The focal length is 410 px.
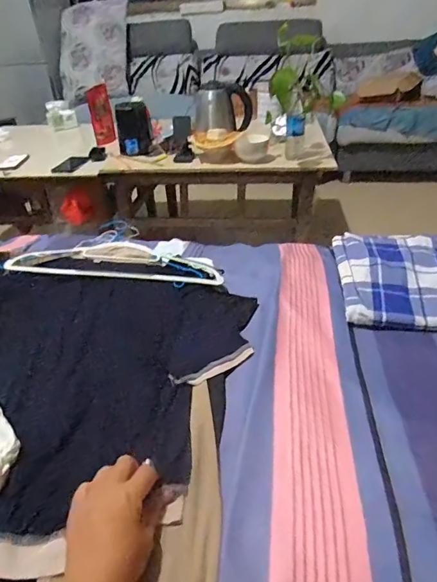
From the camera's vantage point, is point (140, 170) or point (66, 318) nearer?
point (66, 318)

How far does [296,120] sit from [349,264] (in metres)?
0.750

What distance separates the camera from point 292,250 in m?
0.994

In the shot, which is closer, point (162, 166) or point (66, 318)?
point (66, 318)

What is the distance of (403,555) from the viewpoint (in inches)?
16.32

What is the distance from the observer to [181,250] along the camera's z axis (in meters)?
1.043

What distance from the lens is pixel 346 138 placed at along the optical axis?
2.632 meters

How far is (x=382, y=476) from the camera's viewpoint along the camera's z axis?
1.600 feet

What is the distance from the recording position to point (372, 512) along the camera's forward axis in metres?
0.454

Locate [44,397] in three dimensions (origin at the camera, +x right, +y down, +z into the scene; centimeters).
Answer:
(-24.9, 15.3, 59.1)

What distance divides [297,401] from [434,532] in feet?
0.724

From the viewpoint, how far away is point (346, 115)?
253.8 cm

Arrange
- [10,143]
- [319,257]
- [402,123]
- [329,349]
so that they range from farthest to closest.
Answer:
[402,123]
[10,143]
[319,257]
[329,349]

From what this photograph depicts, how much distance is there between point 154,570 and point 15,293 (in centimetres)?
53.8

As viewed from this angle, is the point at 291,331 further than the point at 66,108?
No

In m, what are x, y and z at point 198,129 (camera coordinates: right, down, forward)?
(-0.077, -0.633, 1.615)

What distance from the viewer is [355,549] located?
42.4 cm

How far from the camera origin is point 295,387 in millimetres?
623

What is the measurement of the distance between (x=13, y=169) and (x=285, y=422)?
1.439m

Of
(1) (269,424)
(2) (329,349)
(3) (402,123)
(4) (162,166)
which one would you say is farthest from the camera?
(3) (402,123)

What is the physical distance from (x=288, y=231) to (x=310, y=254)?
649mm

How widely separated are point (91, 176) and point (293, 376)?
3.747ft

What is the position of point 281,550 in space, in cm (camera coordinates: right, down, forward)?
(6.5, 27.1, 43.0)
